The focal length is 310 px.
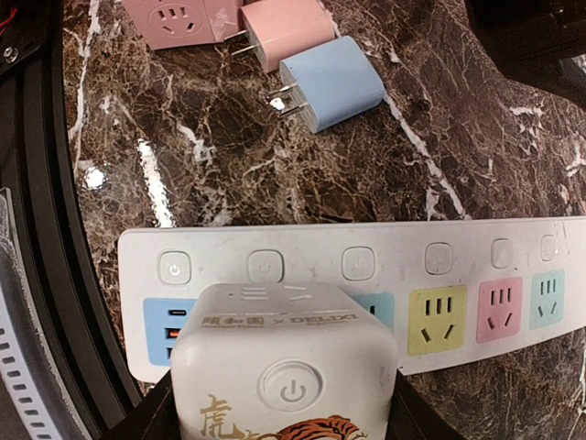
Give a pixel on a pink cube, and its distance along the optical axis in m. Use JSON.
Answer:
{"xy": [169, 18], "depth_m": 0.139}

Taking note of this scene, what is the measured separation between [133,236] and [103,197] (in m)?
0.05

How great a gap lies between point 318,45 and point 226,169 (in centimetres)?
8.6

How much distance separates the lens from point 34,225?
0.530 ft

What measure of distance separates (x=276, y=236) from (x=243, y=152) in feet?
0.19

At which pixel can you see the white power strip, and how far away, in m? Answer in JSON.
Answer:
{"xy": [458, 266], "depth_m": 0.140}

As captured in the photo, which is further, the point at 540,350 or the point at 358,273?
the point at 540,350

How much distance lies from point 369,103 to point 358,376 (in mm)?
136

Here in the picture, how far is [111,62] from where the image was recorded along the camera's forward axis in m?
0.17

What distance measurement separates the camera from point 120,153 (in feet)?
0.55

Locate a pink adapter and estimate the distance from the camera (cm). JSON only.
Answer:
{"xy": [286, 29], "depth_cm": 14.8}

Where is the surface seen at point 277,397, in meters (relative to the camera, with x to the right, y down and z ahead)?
(-0.002, 0.040, 0.063)

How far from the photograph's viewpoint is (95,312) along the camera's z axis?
0.16m

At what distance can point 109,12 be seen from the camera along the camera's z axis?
0.17m

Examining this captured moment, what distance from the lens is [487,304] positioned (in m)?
0.14

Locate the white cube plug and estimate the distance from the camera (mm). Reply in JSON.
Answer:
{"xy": [284, 353], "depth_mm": 65}

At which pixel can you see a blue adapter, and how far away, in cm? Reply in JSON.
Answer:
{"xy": [334, 82], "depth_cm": 14.8}

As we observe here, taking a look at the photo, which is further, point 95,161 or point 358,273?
point 95,161

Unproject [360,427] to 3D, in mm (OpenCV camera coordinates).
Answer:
(19, 51, 65)

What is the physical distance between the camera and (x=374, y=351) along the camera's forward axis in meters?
0.07

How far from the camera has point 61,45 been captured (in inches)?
6.70
